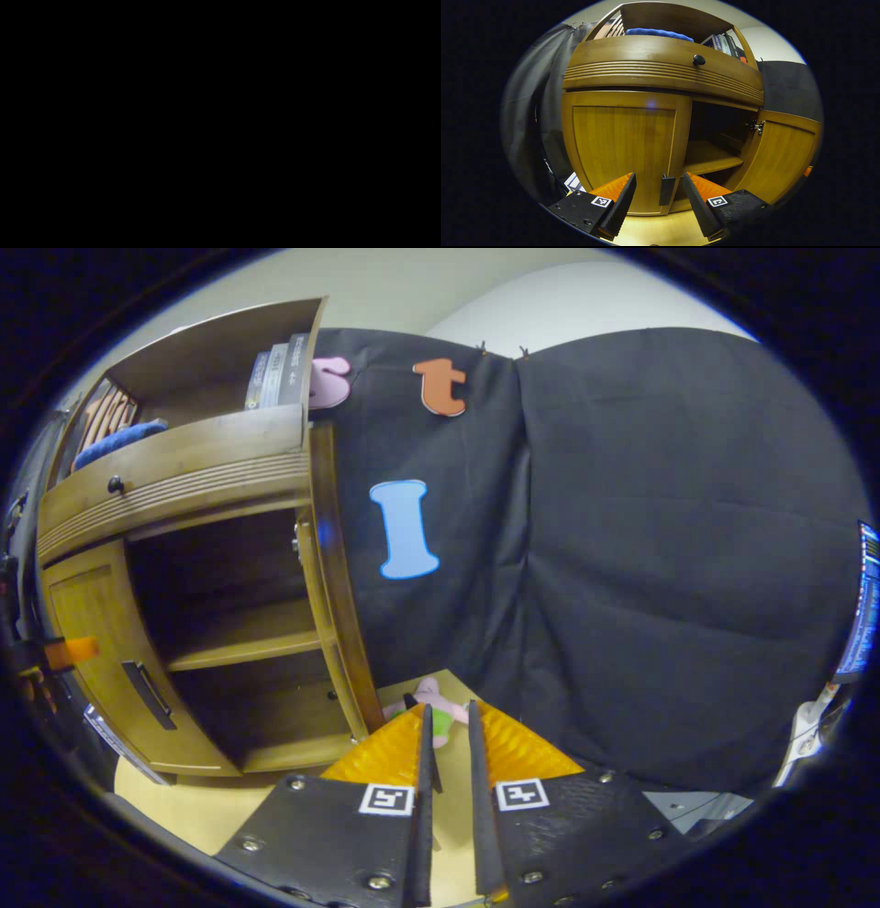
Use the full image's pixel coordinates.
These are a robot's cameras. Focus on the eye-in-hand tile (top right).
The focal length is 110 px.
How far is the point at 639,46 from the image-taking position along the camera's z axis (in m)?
0.153

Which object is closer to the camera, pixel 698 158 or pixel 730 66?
pixel 730 66

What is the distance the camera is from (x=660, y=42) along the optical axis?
0.506 feet

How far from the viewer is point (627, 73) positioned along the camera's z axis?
16.5cm

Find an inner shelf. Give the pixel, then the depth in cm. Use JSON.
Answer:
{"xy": [711, 158], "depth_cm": 33.7}

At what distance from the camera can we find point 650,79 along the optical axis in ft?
0.570

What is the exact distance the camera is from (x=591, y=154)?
19.5cm

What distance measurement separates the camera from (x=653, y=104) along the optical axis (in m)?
0.189

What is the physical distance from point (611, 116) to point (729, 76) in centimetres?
26.9

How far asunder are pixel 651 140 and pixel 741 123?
0.343 metres

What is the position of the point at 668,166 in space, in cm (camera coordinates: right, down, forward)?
(1.7, 11.1, 23.6)

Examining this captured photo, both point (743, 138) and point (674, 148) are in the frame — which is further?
point (743, 138)

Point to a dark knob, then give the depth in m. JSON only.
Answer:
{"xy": [698, 60], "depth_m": 0.164}

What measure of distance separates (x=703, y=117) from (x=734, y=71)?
0.354 m

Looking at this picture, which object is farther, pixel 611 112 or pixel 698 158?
pixel 698 158

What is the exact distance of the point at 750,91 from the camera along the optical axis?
0.680 ft

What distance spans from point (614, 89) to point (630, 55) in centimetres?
7.9

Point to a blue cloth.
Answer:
(659,33)

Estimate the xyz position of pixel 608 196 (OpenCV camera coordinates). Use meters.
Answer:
(-0.050, 0.079, 0.074)

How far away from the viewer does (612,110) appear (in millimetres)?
182
